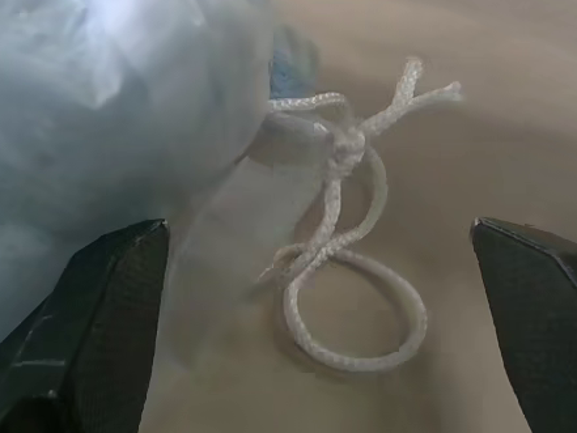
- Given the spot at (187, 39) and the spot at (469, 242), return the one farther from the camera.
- The spot at (469, 242).
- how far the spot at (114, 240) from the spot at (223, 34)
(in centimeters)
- 3.9 cm.
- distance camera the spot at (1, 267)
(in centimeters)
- 7.7 cm.
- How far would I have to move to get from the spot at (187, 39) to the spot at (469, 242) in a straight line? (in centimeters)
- 7.8 cm.
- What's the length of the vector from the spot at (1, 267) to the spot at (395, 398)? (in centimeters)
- 7.6 cm.
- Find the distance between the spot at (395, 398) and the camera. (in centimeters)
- 10.6 cm.
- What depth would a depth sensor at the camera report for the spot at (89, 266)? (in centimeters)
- 7.3 cm.
